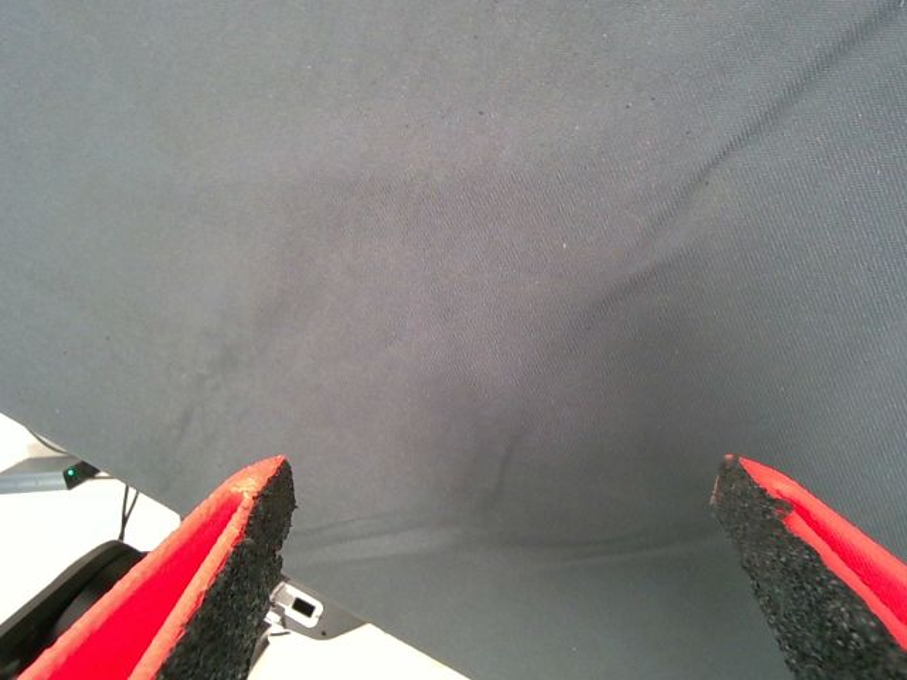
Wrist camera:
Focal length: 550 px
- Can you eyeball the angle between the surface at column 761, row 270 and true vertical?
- 90 deg
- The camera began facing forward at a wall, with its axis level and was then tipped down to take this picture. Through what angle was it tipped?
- 74 deg
